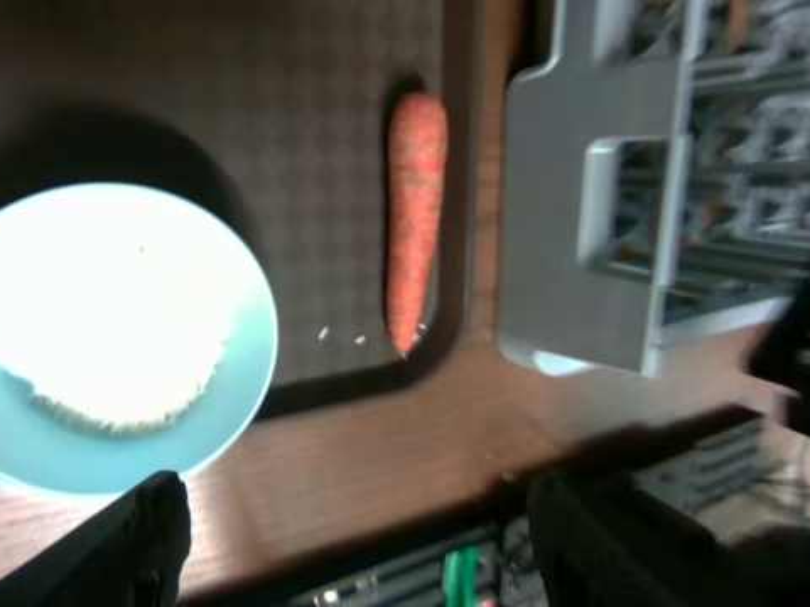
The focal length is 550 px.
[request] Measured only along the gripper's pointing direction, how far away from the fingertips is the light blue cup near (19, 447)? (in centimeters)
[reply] approx. 8.7 cm
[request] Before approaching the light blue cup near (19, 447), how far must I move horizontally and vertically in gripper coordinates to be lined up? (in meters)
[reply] 0.124 m left, 0.065 m down
